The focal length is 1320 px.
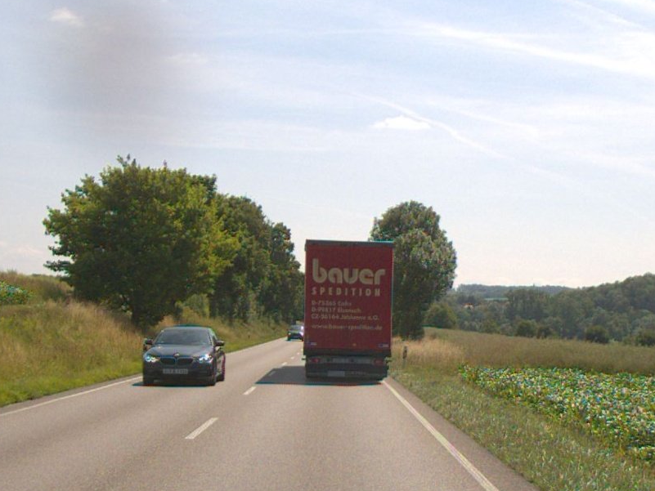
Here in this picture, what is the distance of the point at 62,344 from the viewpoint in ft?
147

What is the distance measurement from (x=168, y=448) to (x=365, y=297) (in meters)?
21.3

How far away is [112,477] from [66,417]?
29.7ft

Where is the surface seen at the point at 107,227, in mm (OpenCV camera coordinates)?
(-11173, -845, 67454)

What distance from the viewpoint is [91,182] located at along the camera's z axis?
67.2 meters

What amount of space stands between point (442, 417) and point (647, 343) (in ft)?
132

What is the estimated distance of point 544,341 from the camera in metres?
61.0

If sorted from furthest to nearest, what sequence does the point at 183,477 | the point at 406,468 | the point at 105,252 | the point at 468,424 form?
the point at 105,252, the point at 468,424, the point at 406,468, the point at 183,477

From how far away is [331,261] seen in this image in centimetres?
3749

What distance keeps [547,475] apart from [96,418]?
10.2 m

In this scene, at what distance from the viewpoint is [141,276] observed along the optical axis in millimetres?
64471

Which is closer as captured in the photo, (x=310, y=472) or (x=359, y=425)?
(x=310, y=472)

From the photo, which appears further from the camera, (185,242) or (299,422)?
(185,242)

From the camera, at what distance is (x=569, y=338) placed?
2430 inches

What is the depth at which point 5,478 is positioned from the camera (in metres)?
13.2

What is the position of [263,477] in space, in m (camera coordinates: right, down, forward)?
(-0.65, 2.27, 13.44)

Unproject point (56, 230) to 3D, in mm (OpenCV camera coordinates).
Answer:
(-14019, -710, 68769)

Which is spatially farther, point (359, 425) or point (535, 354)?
point (535, 354)

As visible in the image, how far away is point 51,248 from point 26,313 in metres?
21.8

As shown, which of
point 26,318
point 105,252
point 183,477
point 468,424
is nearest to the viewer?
point 183,477

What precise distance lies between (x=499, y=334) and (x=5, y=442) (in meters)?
53.2

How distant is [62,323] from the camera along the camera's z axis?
52.4 metres

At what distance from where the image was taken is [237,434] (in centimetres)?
1855
